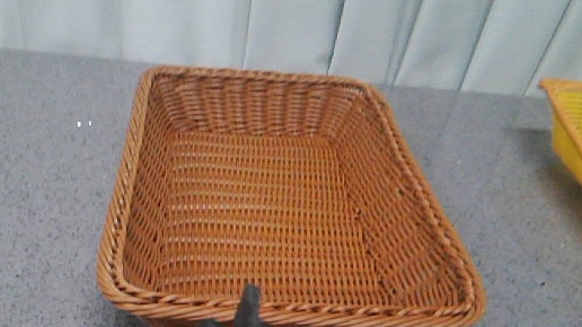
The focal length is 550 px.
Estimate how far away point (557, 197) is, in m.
0.576
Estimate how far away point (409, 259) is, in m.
0.413
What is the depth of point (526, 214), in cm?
54.6
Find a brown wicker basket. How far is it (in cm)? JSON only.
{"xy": [280, 183], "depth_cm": 51.8}
